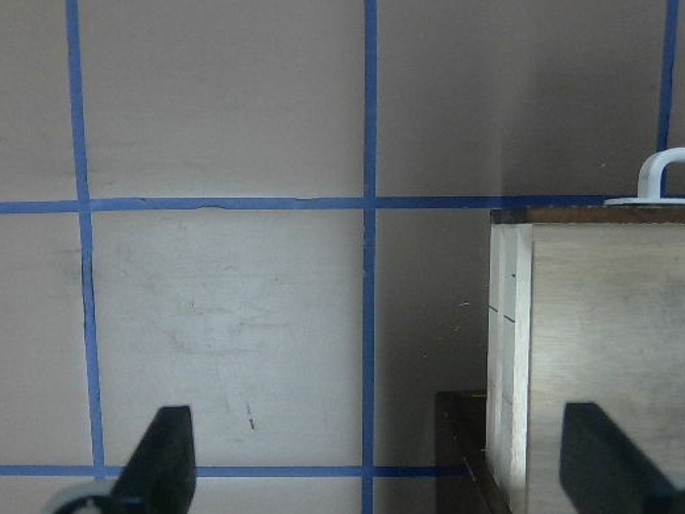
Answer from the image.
<question>How far away does the spot at 365,502 sit from the point where this was shot? In inches, please. Format: JSON</question>
<answer>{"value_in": 21.5}</answer>
<question>Estimate the distance between the camera and the spot at 407,476. In inches, please. Format: JSON</question>
<answer>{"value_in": 21.4}</answer>
<question>Give the 3D distance separating the spot at 365,502 and the spot at 407,476. In inches, please. Format: JSON</question>
<answer>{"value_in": 1.8}</answer>
<question>Estimate the distance that separates the spot at 538,342 and the spot at 605,88. In inches, please. Format: JSON</question>
<answer>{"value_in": 9.2}</answer>
<question>What is the depth value of the spot at 373,212? In inches, please. Format: JSON</question>
<answer>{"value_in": 20.1}</answer>
